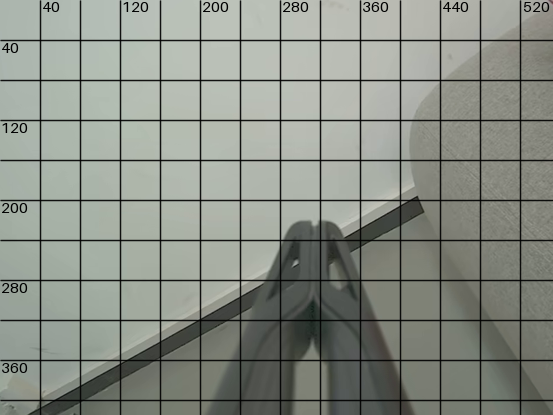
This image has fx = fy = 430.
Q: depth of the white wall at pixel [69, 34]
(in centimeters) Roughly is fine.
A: 66
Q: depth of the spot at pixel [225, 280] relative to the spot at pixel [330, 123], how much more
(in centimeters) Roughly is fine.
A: 17
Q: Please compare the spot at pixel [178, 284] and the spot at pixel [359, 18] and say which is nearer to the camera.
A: spot at pixel [359, 18]
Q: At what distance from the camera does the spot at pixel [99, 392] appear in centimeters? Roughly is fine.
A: 105
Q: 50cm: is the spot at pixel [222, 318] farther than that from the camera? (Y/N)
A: Y.
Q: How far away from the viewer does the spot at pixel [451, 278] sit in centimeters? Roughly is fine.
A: 67
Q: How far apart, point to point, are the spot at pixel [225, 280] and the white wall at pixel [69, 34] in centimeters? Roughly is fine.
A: 52
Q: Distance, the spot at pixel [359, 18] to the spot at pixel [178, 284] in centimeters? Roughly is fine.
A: 62
